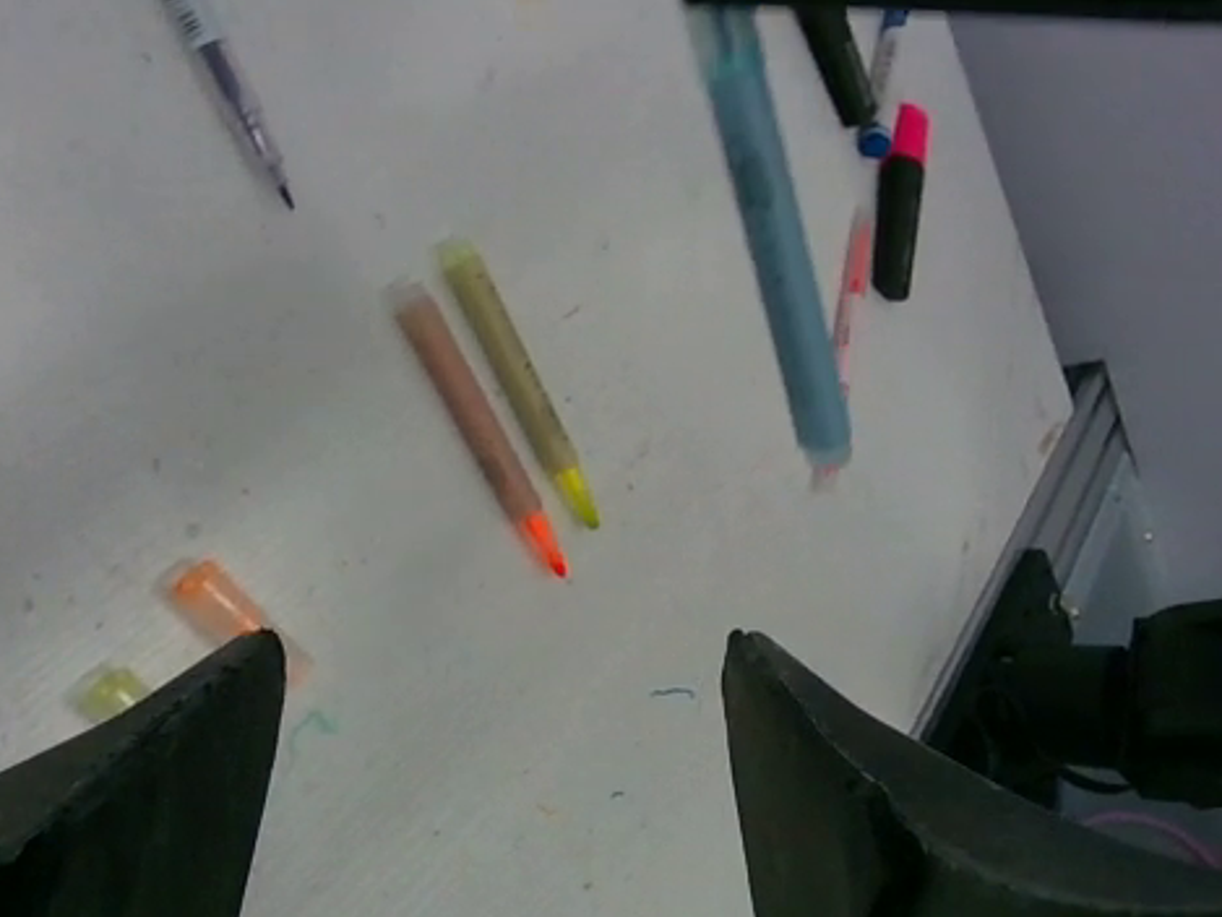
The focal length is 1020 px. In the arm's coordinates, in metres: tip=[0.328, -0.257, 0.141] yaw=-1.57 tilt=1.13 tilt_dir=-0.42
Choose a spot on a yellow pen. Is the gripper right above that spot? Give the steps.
Yellow pen: pixel (462, 261)
Going straight down, the gripper lands at: (169, 628)
Error right in the image ≈ 0.084 m
Error up in the image ≈ 0.113 m
Image right, in the arm's axes = (cos(yaw), sin(yaw)) = (cos(-1.57), sin(-1.57)) = (0.001, -1.000)
Image up, in the arm's axes = (-sin(yaw), cos(yaw)) = (1.000, 0.001)
Move = error right × image right + error up × image up = 0.084 × (0.001, -1.000) + 0.113 × (1.000, 0.001) = (0.113, -0.084) m
New position = tip + move = (0.328, -0.257) + (0.113, -0.084) = (0.441, -0.341) m
Distance to move = √(0.113² + (-0.084)²) = 0.141 m
Lined up (within 0.02 m)? 0.141 ≥ 0.02, so no
